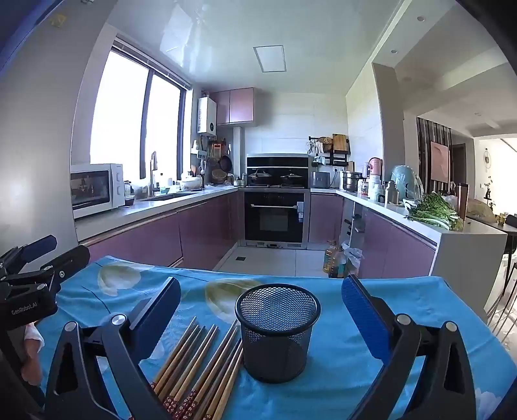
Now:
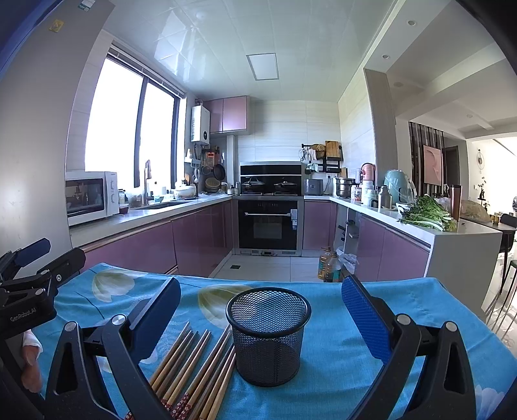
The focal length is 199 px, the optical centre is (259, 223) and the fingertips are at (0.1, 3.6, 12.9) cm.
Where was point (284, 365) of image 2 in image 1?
[291, 362]
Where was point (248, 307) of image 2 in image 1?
[257, 303]
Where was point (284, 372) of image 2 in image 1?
[290, 368]
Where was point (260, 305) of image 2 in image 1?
[269, 301]
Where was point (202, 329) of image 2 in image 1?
[209, 324]
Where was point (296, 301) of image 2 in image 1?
[305, 298]
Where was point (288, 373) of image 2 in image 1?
[295, 370]
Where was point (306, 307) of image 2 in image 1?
[316, 305]
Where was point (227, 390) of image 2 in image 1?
[234, 386]
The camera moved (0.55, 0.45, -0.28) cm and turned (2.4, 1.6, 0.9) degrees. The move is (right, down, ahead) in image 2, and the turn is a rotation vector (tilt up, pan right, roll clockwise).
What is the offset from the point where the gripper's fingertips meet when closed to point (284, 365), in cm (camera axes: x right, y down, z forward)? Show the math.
In image 1: (291, 362)
Lens distortion: too large to triangulate
Depth by eye ≈ 16.8 cm
Right of the camera ≈ 2.6 cm
Down from the camera ≈ 14.9 cm
From the fingertips = (right, down, depth) − fingertips = (2.6, 14.9, 16.8) − (0.1, 3.6, 12.9) = (2.5, 11.3, 3.9) cm
Would the fingertips close on that exact spot? no
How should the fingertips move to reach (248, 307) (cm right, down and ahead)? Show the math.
In image 1: (257, 303)
Lens distortion: small
Without the rotation = (257, 303) rotated by (-2.4, -1.6, -0.9) degrees = (253, 313)
Parallax in y = 313 − 307 = 6 px, too small to triangulate
Depth by eye ≈ 21.6 cm
Right of the camera ≈ -1.3 cm
Down from the camera ≈ 9.7 cm
From the fingertips = (right, down, depth) − fingertips = (-1.3, 9.7, 21.6) − (0.1, 3.6, 12.9) = (-1.4, 6.1, 8.7) cm
Would the fingertips close on that exact spot? no
